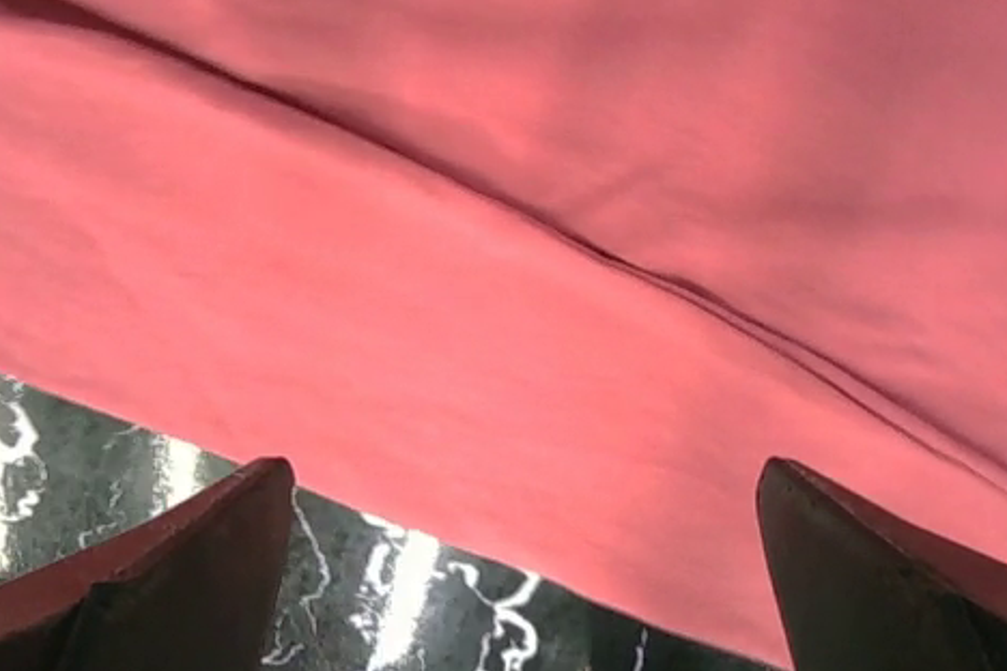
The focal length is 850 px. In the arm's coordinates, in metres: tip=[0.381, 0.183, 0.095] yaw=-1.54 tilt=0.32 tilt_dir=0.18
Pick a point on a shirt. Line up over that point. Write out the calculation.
Shirt: at (545, 164)
Spot straight below the gripper: (538, 280)
Error right in the image ≈ 0.002 m
Error up in the image ≈ 0.031 m
Image right, in the arm's axes = (cos(yaw), sin(yaw)) = (cos(-1.54), sin(-1.54)) = (0.031, -1.000)
Image up, in the arm's axes = (-sin(yaw), cos(yaw)) = (1.000, 0.031)
Move = error right × image right + error up × image up = 0.002 × (0.031, -1.000) + 0.031 × (1.000, 0.031) = (0.031, -0.001) m
Goal = tip + move = (0.381, 0.183) + (0.031, -0.001) = (0.412, 0.182) m
Distance to move = √(0.031² + (-0.001)²) = 0.031 m
Lined up to begin with (within 0.02 m)? 0.031 ≥ 0.02, so no
